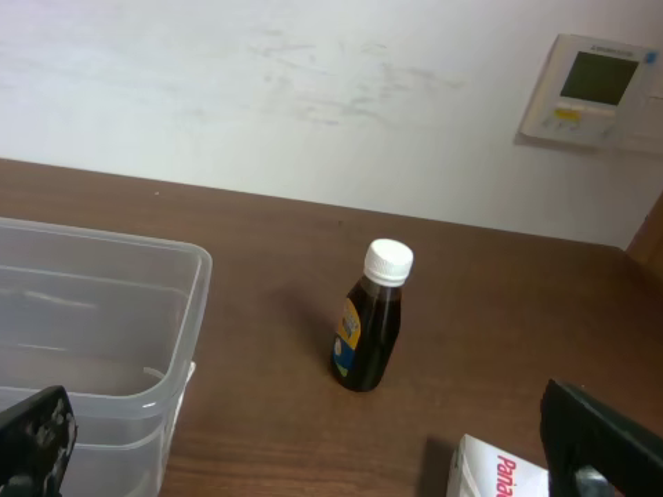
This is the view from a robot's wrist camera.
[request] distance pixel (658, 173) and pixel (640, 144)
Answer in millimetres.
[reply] 63 mm.
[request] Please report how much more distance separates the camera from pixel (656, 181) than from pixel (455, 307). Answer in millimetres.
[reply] 220 mm.
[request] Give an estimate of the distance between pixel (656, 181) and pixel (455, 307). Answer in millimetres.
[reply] 445 mm.
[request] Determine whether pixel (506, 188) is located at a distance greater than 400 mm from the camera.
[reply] Yes.
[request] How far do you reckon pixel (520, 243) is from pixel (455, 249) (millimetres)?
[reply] 127 mm.
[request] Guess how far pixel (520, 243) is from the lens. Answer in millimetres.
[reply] 679 mm.
